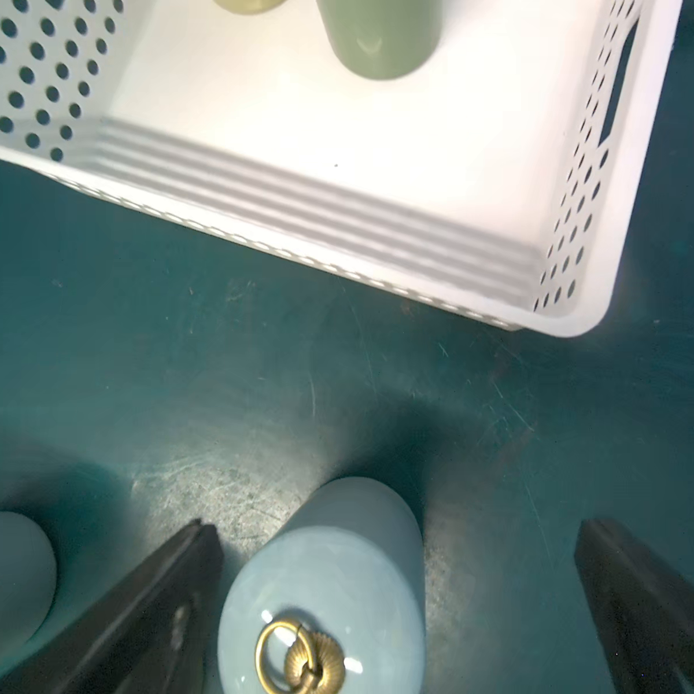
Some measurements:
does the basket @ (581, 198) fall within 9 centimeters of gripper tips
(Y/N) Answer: N
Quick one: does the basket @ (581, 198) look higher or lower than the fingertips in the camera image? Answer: higher
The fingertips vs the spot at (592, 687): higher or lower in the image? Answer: higher
